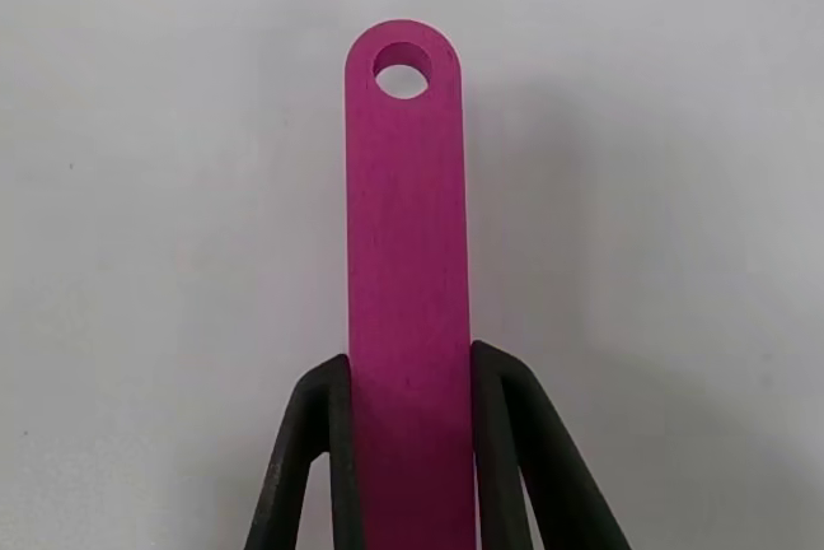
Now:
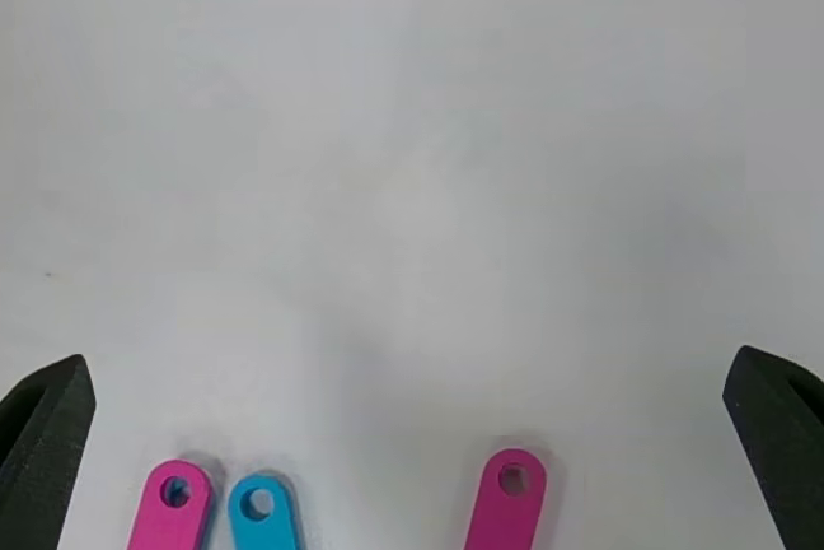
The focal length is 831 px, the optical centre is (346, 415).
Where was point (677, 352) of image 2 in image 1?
out of view
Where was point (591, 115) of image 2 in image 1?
out of view
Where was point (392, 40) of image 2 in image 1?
out of view
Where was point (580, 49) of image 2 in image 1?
out of view
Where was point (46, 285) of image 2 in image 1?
out of view
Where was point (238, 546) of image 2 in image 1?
out of view
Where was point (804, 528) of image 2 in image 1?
on the gripper
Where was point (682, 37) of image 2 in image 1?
out of view
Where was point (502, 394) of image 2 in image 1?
out of view
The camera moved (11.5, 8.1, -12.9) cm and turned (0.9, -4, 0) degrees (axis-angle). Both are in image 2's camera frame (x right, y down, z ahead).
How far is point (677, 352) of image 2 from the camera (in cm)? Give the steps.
In image 1: out of view, so can't triangulate
Depth ≈ 23.7 cm
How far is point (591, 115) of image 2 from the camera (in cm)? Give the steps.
In image 1: out of view, so can't triangulate
Depth ≈ 25.2 cm
